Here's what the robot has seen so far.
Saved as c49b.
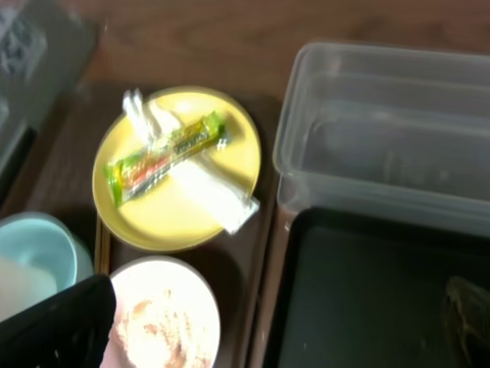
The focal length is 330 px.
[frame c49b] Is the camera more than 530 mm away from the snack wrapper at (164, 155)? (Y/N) N
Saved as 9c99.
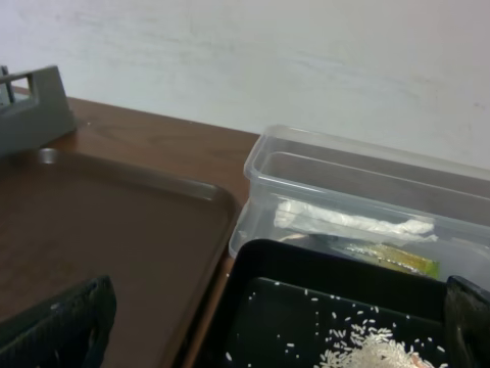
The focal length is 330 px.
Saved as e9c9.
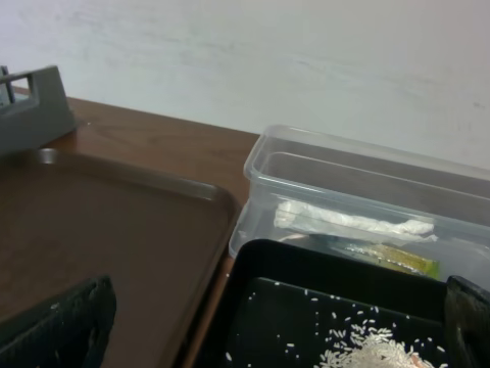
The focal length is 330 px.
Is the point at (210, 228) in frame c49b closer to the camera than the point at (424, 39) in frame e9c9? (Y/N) Y
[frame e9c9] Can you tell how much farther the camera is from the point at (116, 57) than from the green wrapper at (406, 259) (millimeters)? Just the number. 287
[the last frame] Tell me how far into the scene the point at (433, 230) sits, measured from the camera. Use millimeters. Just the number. 312
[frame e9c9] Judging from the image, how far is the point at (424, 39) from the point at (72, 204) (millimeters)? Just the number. 546
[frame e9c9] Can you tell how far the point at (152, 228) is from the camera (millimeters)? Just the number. 368
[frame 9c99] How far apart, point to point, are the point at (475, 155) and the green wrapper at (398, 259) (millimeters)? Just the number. 384
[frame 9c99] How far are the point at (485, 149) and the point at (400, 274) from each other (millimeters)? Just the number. 422
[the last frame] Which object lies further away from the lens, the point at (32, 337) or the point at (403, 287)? point at (403, 287)
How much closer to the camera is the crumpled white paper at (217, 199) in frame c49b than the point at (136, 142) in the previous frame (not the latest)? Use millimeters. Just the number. 208
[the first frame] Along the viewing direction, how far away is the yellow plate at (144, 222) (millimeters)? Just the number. 365
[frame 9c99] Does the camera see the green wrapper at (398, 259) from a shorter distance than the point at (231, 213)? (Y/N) Y
